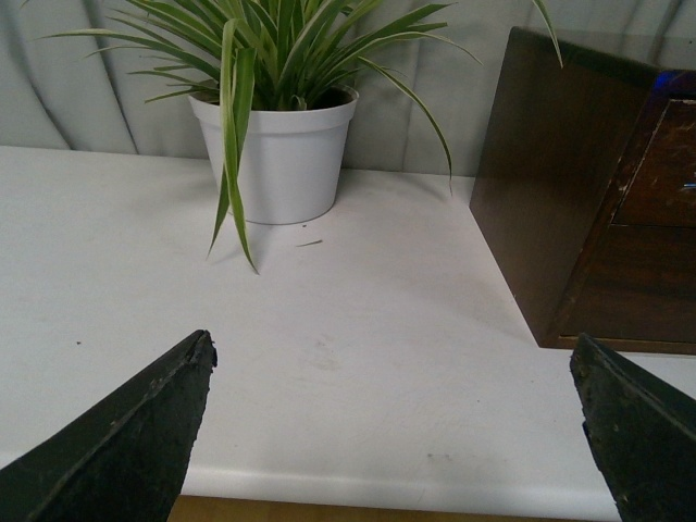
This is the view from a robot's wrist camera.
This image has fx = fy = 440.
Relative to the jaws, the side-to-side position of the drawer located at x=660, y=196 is nineteen centimetres right.
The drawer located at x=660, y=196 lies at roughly twenty-seven centimetres from the camera.
